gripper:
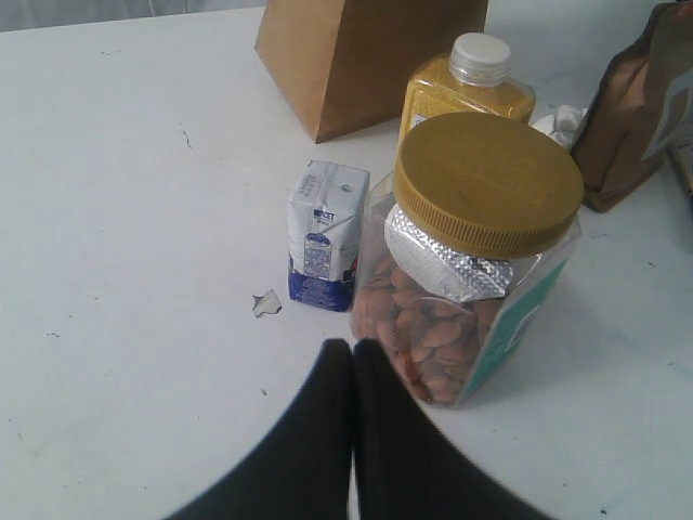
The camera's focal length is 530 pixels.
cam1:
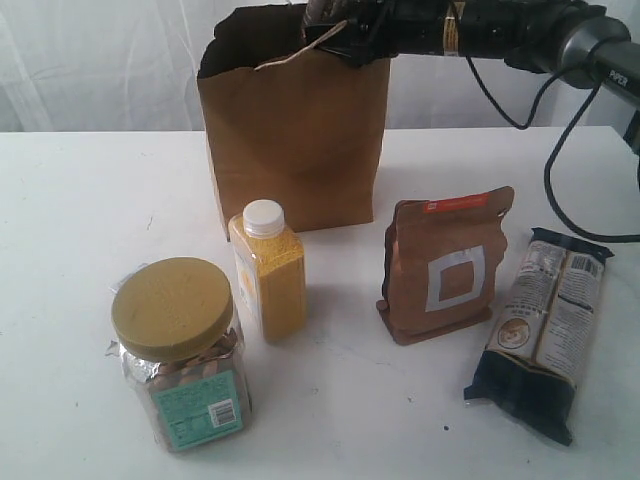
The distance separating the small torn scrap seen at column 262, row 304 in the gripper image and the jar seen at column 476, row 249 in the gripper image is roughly 0.19 m.
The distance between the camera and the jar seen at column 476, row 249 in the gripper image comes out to 0.24 m.
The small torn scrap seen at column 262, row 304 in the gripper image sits 0.38 m from the camera.
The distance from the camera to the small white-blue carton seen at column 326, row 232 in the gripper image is 0.33 m.
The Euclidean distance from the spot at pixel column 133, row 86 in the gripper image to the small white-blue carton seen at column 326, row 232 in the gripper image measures 0.35 m.
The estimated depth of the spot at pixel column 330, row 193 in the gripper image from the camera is 0.32 m.
